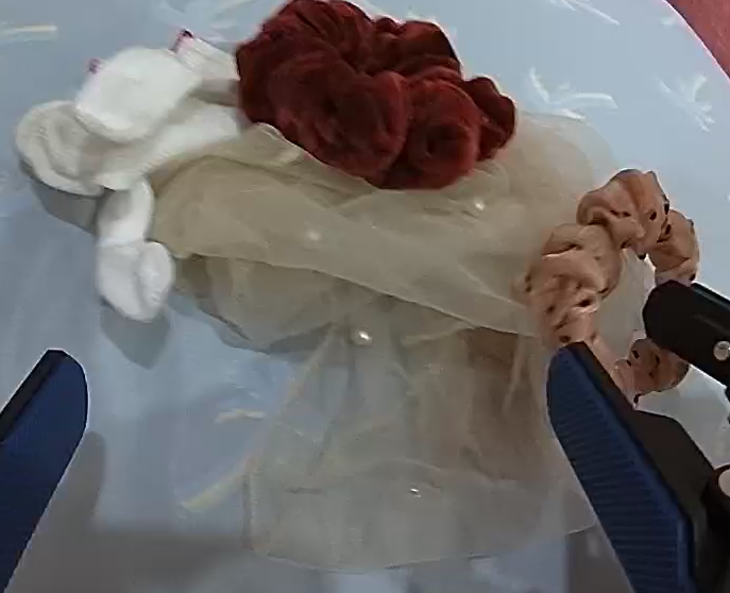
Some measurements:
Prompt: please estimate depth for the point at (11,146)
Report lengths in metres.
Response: 0.199 metres

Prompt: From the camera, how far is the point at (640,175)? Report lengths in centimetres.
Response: 16.8 centimetres

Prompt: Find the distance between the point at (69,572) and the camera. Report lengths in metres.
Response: 0.144 metres

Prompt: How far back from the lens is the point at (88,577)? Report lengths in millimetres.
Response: 145 millimetres

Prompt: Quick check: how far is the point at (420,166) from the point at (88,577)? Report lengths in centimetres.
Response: 13.5 centimetres

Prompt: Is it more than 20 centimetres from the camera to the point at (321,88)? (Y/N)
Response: N

